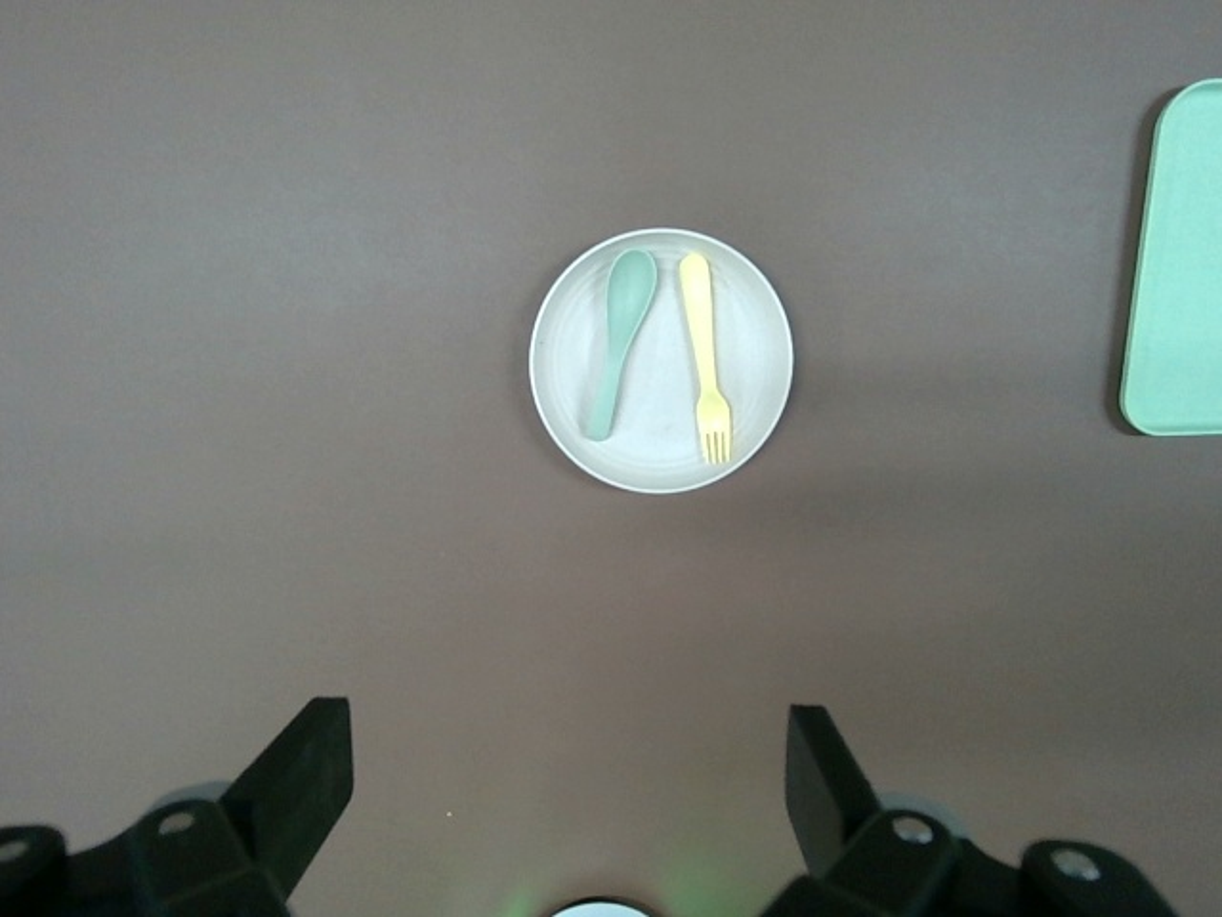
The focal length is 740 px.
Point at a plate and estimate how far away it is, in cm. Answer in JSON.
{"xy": [652, 449], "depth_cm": 59.2}
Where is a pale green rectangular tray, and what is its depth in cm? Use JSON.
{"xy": [1173, 354], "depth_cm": 58.7}
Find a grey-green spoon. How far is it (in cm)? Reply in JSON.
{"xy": [634, 272], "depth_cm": 55.3}
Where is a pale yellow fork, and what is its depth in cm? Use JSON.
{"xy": [715, 425], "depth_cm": 58.3}
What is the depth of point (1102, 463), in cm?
60.9
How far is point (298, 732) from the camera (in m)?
0.13
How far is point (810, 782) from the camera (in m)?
0.13
